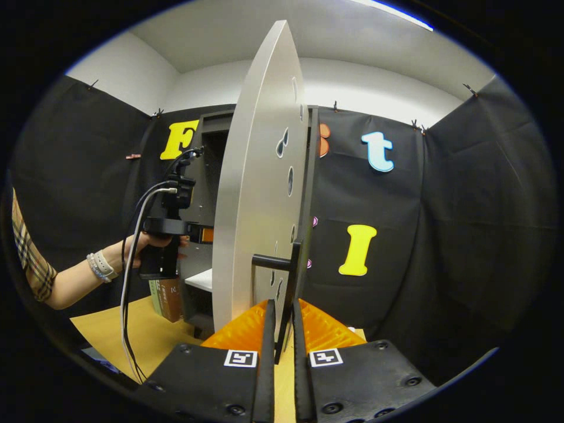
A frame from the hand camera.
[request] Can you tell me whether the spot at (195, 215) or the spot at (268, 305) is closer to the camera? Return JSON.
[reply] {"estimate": "spot at (268, 305)"}
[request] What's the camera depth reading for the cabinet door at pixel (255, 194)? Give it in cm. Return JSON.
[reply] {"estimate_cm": 12}
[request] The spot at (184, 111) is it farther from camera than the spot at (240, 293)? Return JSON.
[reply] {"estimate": true}
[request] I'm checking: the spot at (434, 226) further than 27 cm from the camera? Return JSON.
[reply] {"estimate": true}
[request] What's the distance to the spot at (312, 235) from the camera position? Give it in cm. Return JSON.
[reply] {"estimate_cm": 89}
